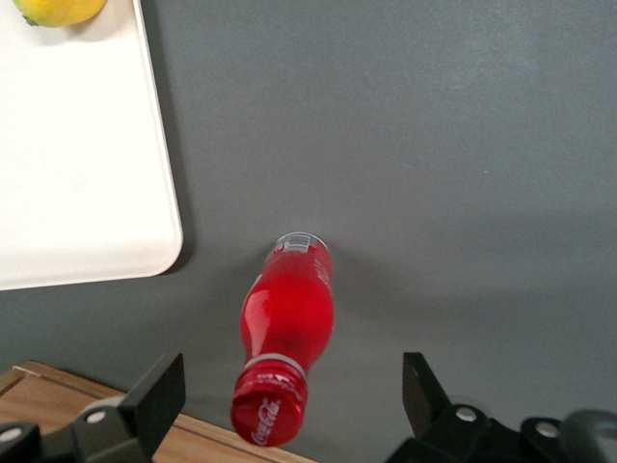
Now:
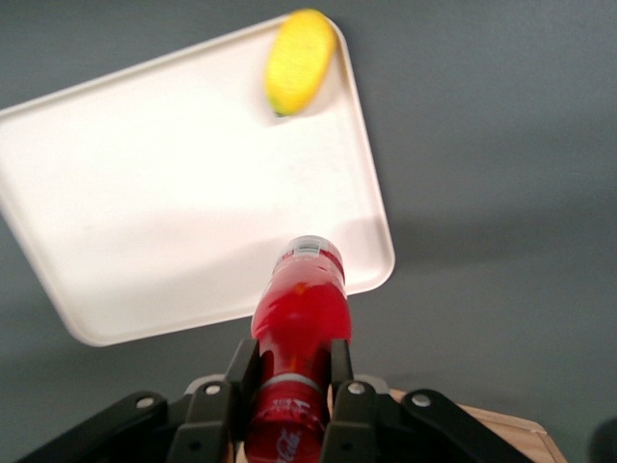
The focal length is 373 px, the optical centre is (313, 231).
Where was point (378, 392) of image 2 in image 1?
on the gripper
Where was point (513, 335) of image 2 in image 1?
[331, 360]
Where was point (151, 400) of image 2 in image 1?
on the gripper
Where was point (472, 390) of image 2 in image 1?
hidden
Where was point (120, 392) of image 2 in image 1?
out of view
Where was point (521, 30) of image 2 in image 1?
out of view
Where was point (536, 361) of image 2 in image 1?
[358, 397]
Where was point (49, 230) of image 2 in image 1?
out of view
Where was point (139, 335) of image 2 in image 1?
out of view
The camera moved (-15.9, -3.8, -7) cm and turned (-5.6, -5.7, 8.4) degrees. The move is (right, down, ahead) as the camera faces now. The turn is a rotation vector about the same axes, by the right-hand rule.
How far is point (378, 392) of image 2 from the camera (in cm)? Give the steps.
Same point in image 1: it moves with the camera, so can't triangulate
Depth by eye ≈ 10.8 cm
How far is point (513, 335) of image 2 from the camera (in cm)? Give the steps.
Same point in image 1: (331, 360)
Lens distortion: small
With the camera's turn undone = (331, 360) rotated by (5.6, 5.7, -8.4) degrees = (383, 315)
Disparity in x = 383 − 513 = -130 px
Pixels from centre = 383 − 313 = 70 px
Depth = (focal length × move right − pixels from centre × move ahead) / disparity = (373 × (-15.9) − 70 × (-7)) / (-130) = (-5930.7 − (-490)) / (-130) = -5440.7 / (-130) = 41.9 cm
